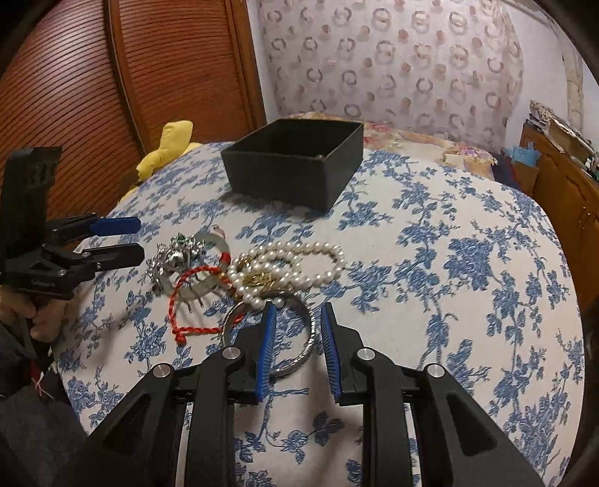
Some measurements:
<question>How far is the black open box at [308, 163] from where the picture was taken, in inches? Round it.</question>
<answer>7 inches</answer>
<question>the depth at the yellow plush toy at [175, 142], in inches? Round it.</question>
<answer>23 inches</answer>
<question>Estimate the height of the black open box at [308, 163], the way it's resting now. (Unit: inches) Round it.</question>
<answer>2 inches</answer>
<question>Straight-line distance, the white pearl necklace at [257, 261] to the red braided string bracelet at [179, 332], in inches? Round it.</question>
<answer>3 inches</answer>
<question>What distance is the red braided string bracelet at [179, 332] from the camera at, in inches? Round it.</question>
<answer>6 inches</answer>
